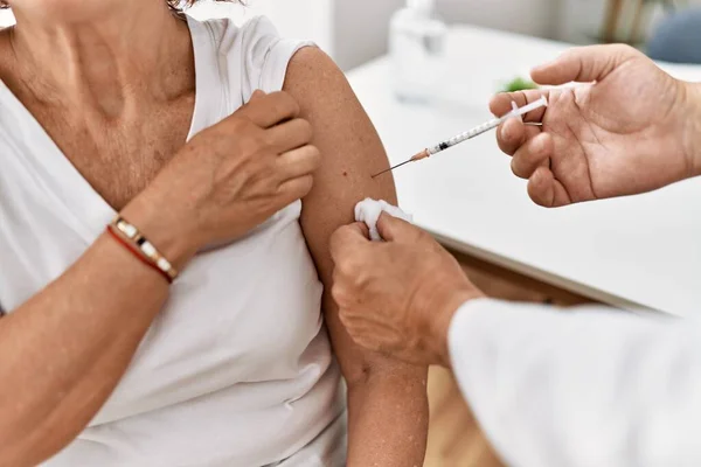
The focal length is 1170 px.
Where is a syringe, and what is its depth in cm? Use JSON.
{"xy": [471, 133], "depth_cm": 86.0}
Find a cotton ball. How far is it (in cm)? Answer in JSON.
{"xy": [374, 213], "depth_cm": 80.7}
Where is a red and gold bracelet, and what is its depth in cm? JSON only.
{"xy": [141, 248], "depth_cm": 73.6}
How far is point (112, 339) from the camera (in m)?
0.74
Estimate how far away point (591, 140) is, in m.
0.89
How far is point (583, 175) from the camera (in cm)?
89.1
